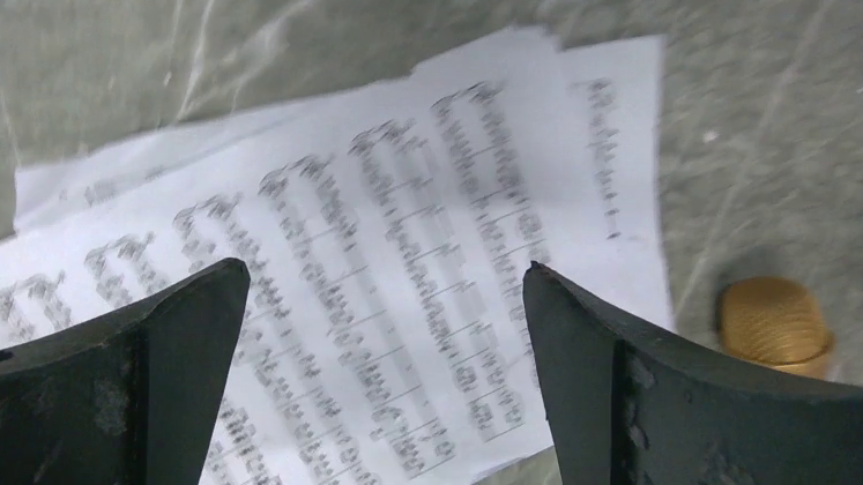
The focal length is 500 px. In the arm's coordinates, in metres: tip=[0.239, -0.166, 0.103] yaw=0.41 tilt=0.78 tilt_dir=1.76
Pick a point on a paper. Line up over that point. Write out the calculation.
Paper: at (386, 207)
Going straight down, the gripper lands at: (350, 222)
Gap right in the picture ≈ 0.017 m
Gap up in the picture ≈ 0.007 m
Picture right, in the arm's axes = (cos(yaw), sin(yaw)) = (cos(0.41), sin(0.41)) = (0.917, 0.399)
Picture up, in the arm's axes = (-sin(yaw), cos(yaw)) = (-0.399, 0.917)
Move = gap right × picture right + gap up × picture up = 0.017 × (0.917, 0.399) + 0.007 × (-0.399, 0.917) = (0.013, 0.013) m
Goal = tip + move = (0.239, -0.166) + (0.013, 0.013) = (0.252, -0.153) m
Distance to move = √(0.013² + 0.013²) = 0.018 m
Lined up already (within 0.02 m)? 0.018 < 0.02, so yes
